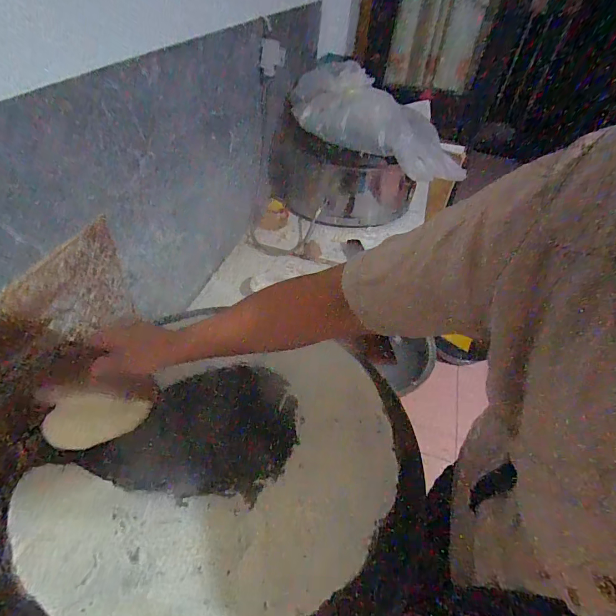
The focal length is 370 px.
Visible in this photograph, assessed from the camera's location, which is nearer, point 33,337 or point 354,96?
point 33,337

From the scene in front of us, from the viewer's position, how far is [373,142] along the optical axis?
1199mm

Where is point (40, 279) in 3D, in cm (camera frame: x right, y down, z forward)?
(-41.0, -4.3, 57.4)

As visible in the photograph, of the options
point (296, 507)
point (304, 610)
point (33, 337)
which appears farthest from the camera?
point (33, 337)

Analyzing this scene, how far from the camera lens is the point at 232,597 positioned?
395mm

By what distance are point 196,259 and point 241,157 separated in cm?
37.6

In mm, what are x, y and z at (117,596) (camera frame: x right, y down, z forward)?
(-198, 301, 389)

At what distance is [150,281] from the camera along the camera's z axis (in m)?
0.86

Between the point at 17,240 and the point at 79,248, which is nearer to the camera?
the point at 17,240

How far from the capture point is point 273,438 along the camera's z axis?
1.716 feet

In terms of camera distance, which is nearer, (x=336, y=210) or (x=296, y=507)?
(x=296, y=507)

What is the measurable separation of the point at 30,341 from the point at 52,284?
0.306 feet

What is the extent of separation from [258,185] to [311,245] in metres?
0.28

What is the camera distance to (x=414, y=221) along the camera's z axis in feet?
4.65

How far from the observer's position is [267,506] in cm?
46.4

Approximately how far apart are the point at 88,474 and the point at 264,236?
3.012 ft

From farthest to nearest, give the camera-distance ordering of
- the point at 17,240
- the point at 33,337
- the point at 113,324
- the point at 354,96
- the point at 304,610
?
the point at 354,96 > the point at 113,324 > the point at 33,337 > the point at 17,240 > the point at 304,610

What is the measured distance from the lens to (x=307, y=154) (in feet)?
4.02

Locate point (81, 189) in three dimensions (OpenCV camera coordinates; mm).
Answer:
(-370, -193, 610)

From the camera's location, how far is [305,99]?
124.0 cm

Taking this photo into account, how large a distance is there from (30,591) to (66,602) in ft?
0.13

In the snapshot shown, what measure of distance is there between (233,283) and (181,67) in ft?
1.88

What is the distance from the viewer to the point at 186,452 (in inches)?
19.43
